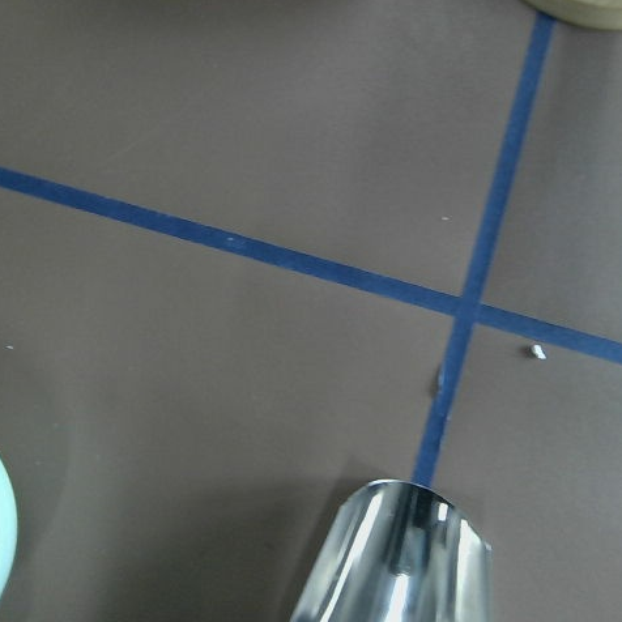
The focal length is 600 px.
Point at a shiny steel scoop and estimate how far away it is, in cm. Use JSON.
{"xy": [403, 557], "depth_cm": 27.6}
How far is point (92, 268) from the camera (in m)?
0.308
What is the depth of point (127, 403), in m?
0.304
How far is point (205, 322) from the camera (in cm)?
30.6
